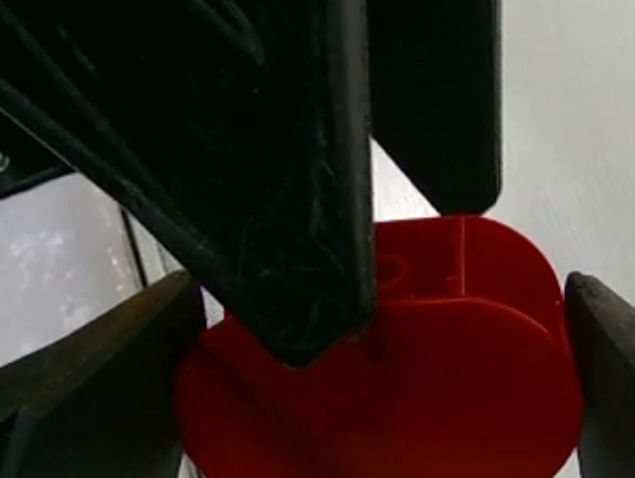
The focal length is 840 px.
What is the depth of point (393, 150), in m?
0.182
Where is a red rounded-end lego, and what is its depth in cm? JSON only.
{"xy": [444, 415], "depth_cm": 12.2}
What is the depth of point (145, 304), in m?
0.125
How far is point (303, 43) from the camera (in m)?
0.090
